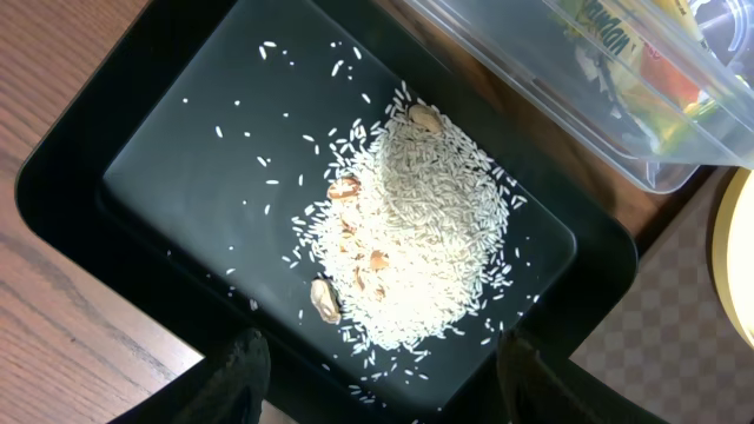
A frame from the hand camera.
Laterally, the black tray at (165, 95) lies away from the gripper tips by 5 inches left.
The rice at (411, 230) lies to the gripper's right.
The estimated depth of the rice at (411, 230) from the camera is 9 inches.
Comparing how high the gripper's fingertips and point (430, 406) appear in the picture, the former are higher.
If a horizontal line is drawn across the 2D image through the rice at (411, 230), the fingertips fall below it.
